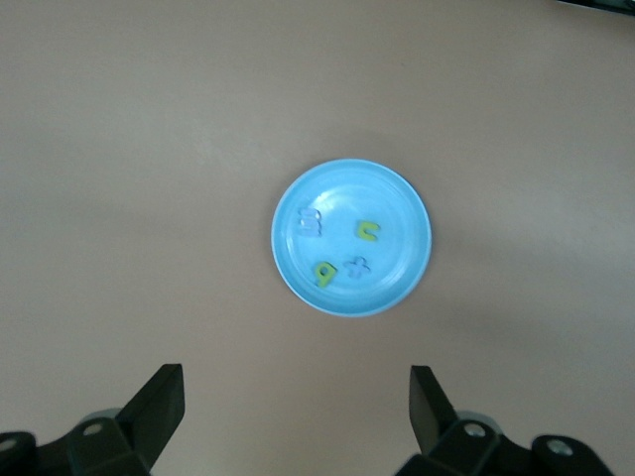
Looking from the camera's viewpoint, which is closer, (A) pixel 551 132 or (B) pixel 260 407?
(A) pixel 551 132

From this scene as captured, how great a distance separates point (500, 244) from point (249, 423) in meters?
0.432

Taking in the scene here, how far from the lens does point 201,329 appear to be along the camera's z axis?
547 millimetres

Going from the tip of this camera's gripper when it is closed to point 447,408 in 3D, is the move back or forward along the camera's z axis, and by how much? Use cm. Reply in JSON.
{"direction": "back", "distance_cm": 4.7}

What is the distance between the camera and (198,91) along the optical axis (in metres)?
0.504

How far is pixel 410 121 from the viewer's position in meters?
0.486

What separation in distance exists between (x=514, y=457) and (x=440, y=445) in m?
0.021

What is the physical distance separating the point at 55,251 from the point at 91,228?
6.8 centimetres

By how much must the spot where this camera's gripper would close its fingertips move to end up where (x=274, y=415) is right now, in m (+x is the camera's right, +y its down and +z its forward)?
(-0.057, 0.188, 0.390)

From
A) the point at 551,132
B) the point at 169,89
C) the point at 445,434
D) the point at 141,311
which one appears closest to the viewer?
the point at 445,434

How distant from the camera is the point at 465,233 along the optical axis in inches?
19.63

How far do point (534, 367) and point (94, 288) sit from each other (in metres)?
0.624

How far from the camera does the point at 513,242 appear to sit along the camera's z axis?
496 millimetres

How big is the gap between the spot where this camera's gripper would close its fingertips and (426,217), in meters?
0.350

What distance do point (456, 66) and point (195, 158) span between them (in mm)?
355

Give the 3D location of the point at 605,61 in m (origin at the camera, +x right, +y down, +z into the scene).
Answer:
(0.343, -0.217, 0.459)

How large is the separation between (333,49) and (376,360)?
16.33 inches

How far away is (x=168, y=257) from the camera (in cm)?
53.7

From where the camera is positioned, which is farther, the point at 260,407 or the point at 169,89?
the point at 260,407

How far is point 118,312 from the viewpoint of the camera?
554 mm

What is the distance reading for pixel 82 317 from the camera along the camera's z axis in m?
0.559

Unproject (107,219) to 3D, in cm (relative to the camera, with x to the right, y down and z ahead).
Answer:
(-29.9, -3.2, 53.7)

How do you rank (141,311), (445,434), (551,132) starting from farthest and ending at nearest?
(141,311)
(551,132)
(445,434)

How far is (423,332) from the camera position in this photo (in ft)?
1.708

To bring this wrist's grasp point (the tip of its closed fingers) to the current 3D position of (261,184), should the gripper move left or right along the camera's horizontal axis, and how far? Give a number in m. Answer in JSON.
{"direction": "left", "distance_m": 0.069}

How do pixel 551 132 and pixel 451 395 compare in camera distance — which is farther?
pixel 451 395

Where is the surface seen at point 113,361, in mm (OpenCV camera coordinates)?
(-306, 176, 565)
